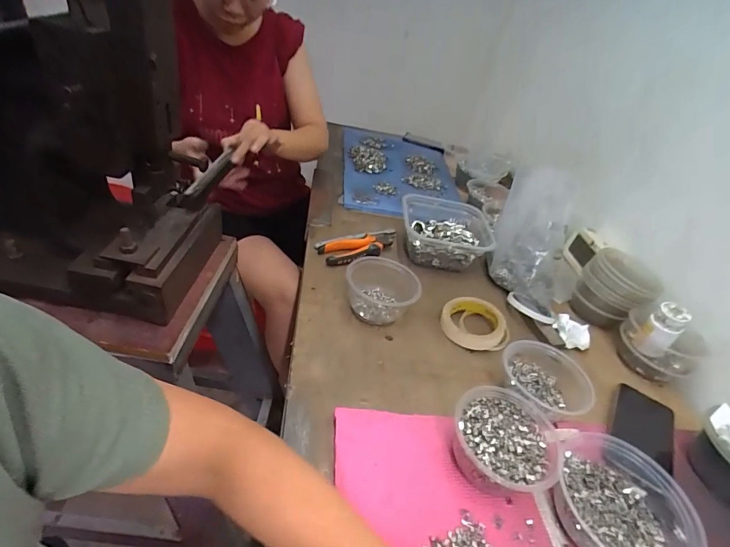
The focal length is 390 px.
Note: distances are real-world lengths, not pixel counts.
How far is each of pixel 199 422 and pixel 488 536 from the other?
301 millimetres

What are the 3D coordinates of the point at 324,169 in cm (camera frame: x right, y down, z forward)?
(-10.2, -26.2, 99.2)

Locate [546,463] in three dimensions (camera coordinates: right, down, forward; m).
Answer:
(0.192, 0.200, 0.415)

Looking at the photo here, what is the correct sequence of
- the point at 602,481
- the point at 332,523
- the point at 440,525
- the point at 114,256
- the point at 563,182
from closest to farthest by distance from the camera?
the point at 332,523 < the point at 440,525 < the point at 602,481 < the point at 114,256 < the point at 563,182

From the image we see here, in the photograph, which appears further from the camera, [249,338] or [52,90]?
[249,338]

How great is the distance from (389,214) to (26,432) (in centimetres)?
73.4

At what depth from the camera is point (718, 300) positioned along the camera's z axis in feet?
2.046

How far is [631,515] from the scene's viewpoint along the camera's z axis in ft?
1.363

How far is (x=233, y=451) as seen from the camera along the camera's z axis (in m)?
0.316

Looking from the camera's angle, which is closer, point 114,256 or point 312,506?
point 312,506

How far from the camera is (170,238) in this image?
0.612 m

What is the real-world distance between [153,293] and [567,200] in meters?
0.721

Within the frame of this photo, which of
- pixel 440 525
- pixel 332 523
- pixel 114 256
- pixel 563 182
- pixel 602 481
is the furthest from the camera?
pixel 563 182

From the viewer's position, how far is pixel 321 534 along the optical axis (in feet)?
0.968

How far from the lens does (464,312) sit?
2.149 ft

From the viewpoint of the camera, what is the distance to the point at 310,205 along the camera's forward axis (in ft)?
2.774

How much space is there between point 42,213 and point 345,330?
0.443 meters

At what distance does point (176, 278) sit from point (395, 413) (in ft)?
1.232

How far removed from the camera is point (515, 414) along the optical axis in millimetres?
448

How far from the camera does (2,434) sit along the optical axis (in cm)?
19.8

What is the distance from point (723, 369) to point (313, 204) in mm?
753

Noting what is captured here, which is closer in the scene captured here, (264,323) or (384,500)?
(384,500)

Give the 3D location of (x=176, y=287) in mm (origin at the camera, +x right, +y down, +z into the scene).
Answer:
(-281, 21, 585)
